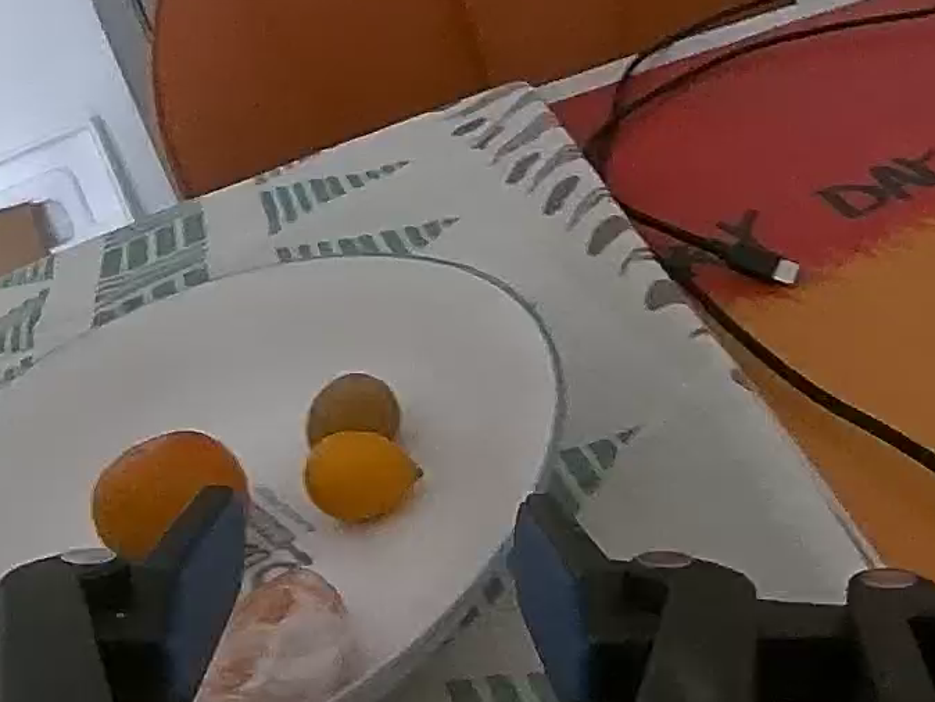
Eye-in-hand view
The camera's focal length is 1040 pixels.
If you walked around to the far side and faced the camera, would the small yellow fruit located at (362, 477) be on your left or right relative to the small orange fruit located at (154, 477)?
Left.
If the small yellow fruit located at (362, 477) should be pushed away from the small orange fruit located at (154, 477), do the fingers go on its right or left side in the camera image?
Left.
